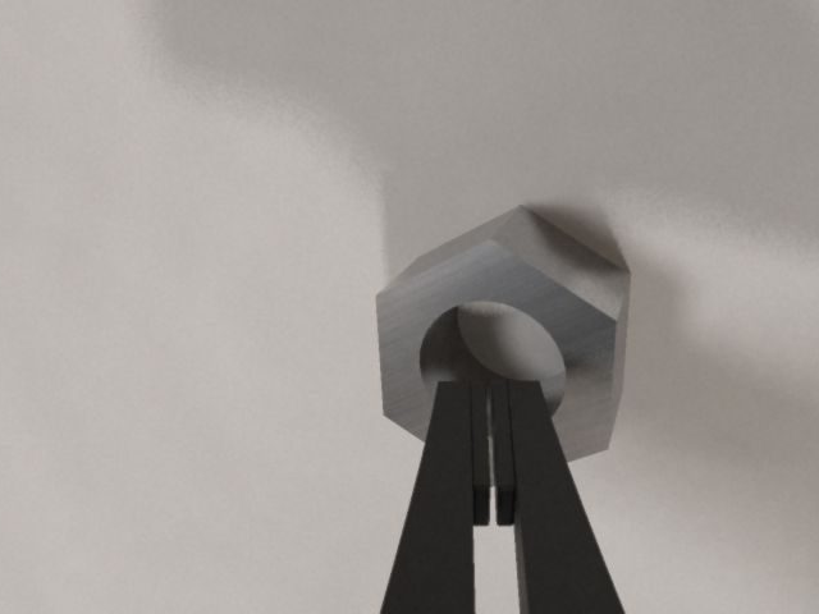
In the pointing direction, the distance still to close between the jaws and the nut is 1cm.
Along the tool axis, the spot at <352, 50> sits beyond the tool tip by 5cm.
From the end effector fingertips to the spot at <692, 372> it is 4cm.
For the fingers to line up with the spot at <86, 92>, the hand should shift 8cm left.
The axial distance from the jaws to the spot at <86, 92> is 6cm.
